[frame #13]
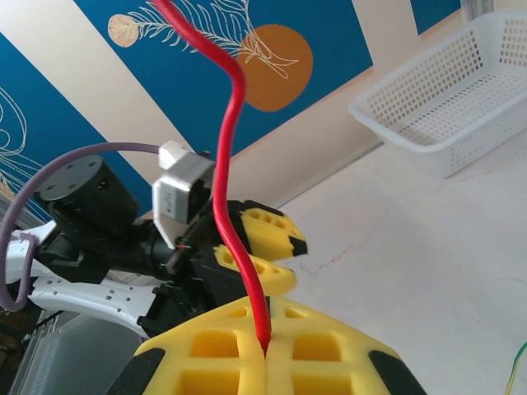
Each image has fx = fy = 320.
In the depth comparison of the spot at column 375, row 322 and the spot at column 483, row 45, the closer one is the spot at column 375, row 322.
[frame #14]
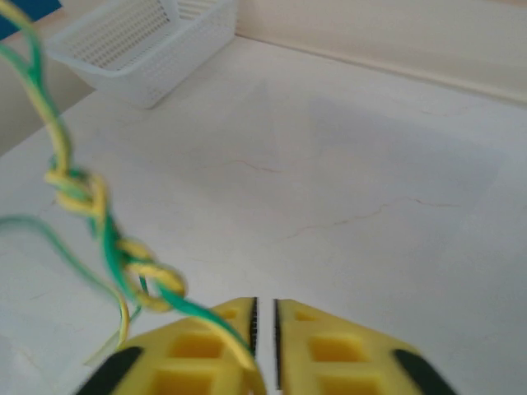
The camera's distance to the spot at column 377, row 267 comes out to 362 millimeters.
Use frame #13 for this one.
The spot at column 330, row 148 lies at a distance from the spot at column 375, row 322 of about 425 millimeters.
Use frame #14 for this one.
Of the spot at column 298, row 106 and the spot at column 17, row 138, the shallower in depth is the spot at column 298, row 106.
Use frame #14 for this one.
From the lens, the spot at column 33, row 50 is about 616 millimeters away.
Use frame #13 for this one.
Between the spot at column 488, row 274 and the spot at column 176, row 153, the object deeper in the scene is the spot at column 488, row 274.
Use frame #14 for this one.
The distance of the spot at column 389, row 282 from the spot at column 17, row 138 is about 737 millimeters.
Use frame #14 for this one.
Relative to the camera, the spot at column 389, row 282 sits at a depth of 351 millimeters.
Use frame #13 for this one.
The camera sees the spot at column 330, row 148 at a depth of 749 millimeters.
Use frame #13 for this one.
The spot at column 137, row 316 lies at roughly 433 millimeters from the camera.
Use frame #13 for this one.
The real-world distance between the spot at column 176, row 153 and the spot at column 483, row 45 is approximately 713 millimeters.
